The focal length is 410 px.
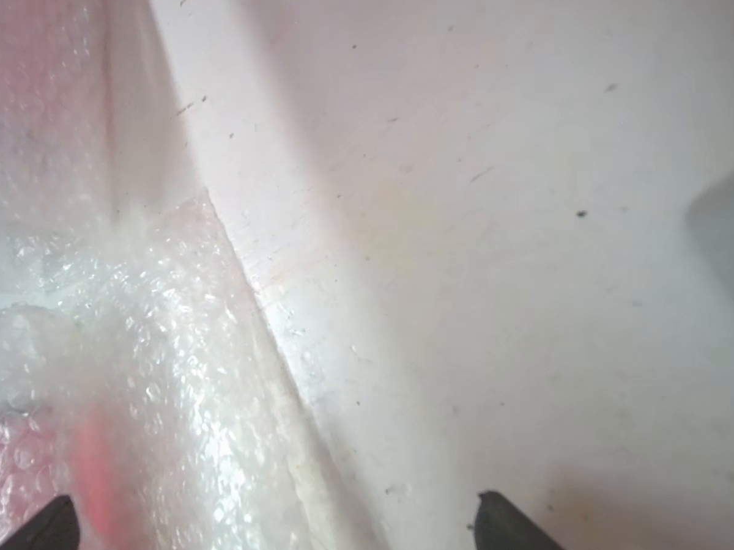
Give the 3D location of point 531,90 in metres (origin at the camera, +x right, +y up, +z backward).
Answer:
(0.047, 0.051, -0.136)

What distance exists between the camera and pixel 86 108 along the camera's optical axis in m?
0.179

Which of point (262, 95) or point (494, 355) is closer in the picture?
point (494, 355)

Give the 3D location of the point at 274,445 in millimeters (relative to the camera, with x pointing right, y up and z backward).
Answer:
(-33, -56, -140)

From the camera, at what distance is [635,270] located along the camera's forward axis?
0.397 feet

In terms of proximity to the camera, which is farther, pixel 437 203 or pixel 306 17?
pixel 306 17

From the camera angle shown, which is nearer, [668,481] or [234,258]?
[668,481]

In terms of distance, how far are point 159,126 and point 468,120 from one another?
0.450 feet

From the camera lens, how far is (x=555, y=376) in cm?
12.2

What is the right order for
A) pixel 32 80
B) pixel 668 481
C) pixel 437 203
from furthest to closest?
pixel 32 80, pixel 437 203, pixel 668 481

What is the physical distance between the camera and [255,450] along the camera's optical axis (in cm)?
14.2

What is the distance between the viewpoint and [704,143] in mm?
122

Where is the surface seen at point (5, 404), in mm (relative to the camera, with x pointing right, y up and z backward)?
(-133, -45, -128)

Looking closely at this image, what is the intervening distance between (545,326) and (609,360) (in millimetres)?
16

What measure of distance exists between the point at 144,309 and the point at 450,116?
0.461 ft

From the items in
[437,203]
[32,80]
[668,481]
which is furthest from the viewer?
[32,80]

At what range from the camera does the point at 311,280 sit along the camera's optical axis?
0.479 ft

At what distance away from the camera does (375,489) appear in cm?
12.9

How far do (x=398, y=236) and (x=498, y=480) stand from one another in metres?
0.072

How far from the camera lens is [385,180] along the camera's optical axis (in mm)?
145

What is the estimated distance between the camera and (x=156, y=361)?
16.0 centimetres

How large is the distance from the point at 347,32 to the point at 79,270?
16.1 centimetres

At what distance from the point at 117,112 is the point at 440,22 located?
0.159m
